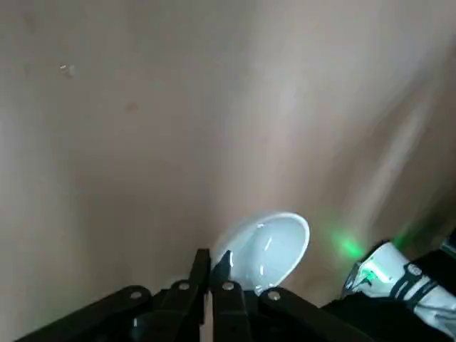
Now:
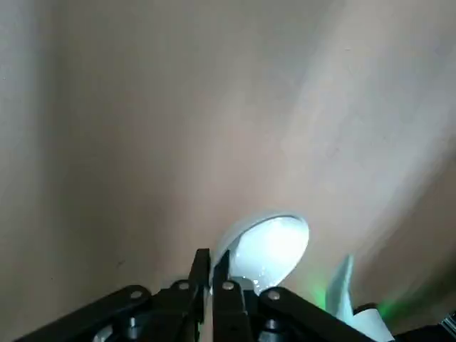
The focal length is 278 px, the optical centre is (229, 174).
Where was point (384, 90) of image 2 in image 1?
[387, 66]
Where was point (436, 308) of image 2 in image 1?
[434, 235]
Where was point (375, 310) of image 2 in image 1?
[390, 242]
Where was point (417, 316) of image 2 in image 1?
[420, 244]
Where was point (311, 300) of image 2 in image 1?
[342, 242]
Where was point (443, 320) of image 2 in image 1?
[442, 245]
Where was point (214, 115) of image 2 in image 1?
[277, 107]
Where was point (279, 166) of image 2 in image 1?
[319, 137]
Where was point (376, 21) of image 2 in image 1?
[379, 18]
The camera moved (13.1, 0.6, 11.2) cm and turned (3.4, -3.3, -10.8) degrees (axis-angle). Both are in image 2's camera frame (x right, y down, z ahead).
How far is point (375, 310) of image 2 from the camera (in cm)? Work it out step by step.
Match in image 1: (390, 242)
Lens distortion: small
Without the rotation = (390, 242) rotated by (-3.4, 3.3, 10.8) degrees = (397, 295)
Disparity in x = 397 - 375 = 22 px
Pixels from centre = 397 - 229 = 168 px
Depth = (focal length * move right - pixels from centre * move ahead) / disparity = (278 * 13.1 - 168 * 11.2) / 22 = (3641.8 - 1881.6) / 22 = 1760.2 / 22 = 80.0 cm
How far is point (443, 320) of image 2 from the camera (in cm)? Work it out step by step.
Match in image 1: (442, 245)
Lens distortion: small
Without the rotation = (442, 245) rotated by (-3.4, 3.3, 10.8) degrees = (453, 310)
Disparity in x = 453 - 443 = 10 px
Pixels from centre = 453 - 229 = 224 px
Depth = (focal length * move right - pixels from centre * move ahead) / disparity = (278 * 13.1 - 224 * 11.2) / 10 = (3641.8 - 2508.8) / 10 = 1133 / 10 = 113.3 cm
